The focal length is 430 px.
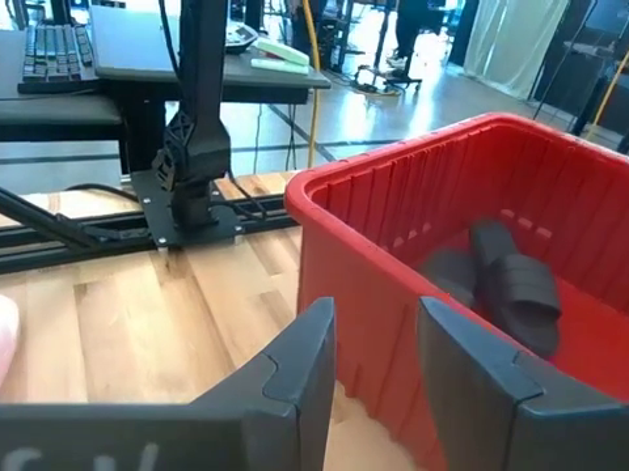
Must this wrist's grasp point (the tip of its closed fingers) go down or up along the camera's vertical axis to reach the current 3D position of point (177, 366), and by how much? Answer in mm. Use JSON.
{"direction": "down", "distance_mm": 120}

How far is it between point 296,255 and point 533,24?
198.09 inches

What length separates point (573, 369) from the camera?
491mm

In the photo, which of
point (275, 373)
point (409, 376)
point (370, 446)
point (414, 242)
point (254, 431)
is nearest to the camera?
point (254, 431)

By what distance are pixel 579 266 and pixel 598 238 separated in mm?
52

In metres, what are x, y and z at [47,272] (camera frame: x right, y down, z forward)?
(-0.329, 0.046, 0.540)

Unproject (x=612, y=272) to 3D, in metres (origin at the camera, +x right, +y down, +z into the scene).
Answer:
(0.425, 0.053, 0.570)

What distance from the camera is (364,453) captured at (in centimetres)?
39.8

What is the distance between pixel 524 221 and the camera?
2.120 ft

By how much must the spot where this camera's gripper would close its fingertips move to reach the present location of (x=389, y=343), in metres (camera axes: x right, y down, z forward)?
(0.047, 0.073, 0.249)

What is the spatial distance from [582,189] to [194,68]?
0.527 meters

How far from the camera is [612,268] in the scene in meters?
0.568

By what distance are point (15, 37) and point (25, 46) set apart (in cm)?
8.2

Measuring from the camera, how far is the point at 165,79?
798 millimetres

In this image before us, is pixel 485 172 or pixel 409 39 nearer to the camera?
pixel 485 172

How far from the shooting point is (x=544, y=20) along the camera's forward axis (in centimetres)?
426.7

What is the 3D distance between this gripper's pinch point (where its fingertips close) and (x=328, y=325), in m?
0.027

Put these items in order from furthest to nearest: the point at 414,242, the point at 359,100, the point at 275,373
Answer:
the point at 359,100, the point at 414,242, the point at 275,373

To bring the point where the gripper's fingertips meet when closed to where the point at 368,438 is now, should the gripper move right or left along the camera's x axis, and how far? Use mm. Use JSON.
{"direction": "right", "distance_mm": 37}

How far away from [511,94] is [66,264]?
5436mm

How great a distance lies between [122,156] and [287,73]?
1.261 ft

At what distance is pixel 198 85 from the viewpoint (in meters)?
0.485

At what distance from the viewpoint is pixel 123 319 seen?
1.621 feet

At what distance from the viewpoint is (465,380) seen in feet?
0.243

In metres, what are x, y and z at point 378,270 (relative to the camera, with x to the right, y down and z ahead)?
(0.048, 0.026, 0.314)

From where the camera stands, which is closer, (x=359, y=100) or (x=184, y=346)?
(x=184, y=346)
